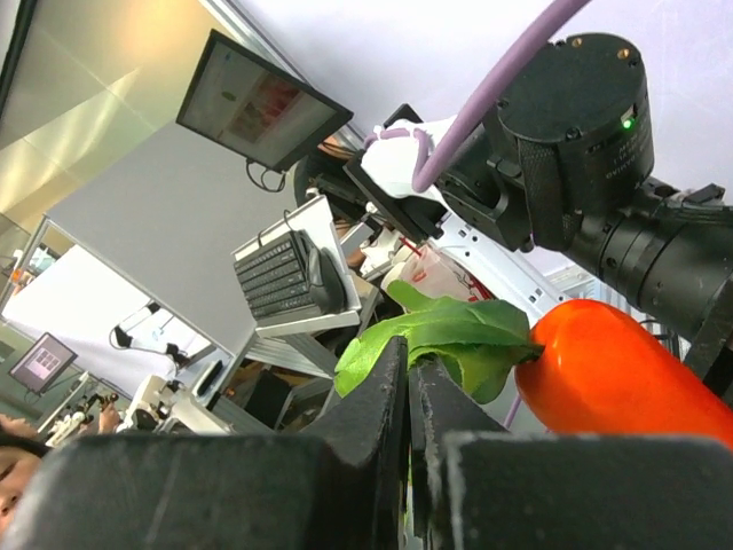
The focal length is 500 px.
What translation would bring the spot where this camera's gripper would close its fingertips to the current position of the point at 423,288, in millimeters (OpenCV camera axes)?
(87, 3, 717)

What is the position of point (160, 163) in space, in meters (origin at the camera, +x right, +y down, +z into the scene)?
(-0.856, -0.467, 2.159)

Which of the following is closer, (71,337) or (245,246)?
(245,246)

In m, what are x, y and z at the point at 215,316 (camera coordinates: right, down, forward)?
(-0.630, 0.177, 2.152)

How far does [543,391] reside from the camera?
16.1 centimetres

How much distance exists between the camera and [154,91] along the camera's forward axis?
7.687 ft

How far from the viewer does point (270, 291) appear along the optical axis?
0.923 meters

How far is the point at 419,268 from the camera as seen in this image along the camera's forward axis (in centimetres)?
87.7

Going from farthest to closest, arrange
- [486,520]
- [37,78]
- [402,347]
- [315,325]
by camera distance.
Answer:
[37,78], [315,325], [402,347], [486,520]

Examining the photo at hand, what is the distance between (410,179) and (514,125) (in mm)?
234

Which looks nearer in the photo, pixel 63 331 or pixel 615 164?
pixel 615 164

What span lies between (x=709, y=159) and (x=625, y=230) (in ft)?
1.922

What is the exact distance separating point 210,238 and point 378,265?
977 millimetres

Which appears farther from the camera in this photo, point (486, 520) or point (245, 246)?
point (245, 246)

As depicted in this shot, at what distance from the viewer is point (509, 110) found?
20.1 cm

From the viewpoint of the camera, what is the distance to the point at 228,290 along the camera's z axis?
2.183m

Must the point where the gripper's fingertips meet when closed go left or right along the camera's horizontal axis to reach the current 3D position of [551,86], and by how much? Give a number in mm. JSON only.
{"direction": "right", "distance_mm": 62}

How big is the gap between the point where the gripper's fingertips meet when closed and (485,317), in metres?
0.025

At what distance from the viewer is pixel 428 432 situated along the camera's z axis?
0.252ft

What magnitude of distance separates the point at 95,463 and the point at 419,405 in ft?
0.212

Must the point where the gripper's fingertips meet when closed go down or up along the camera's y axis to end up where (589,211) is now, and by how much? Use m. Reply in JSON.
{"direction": "up", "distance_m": 0.049}

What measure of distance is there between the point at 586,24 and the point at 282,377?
2430 millimetres

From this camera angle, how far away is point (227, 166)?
7.352 feet

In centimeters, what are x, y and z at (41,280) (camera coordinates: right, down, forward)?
(-160.3, 2.7, 259.4)

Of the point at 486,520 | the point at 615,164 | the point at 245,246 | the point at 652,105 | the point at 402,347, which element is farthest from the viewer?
the point at 245,246

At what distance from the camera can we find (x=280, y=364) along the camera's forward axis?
2586mm

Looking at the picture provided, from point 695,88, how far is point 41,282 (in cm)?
285.6
